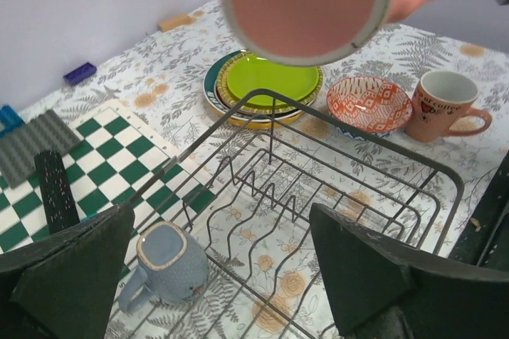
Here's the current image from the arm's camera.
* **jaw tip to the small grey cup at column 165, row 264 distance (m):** 0.137
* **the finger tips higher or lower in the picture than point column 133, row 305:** higher
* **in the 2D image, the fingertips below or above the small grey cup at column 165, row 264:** above
